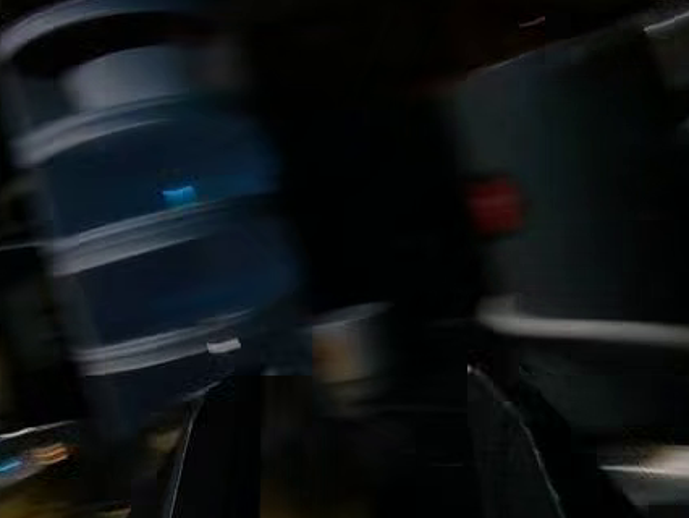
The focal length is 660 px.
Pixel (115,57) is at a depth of 60.8 cm.
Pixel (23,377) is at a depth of 82.7 cm.
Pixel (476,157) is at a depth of 43.9 cm.
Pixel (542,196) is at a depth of 41.2 cm.
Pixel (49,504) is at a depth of 40.1 cm.
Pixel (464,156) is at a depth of 45.0 cm.
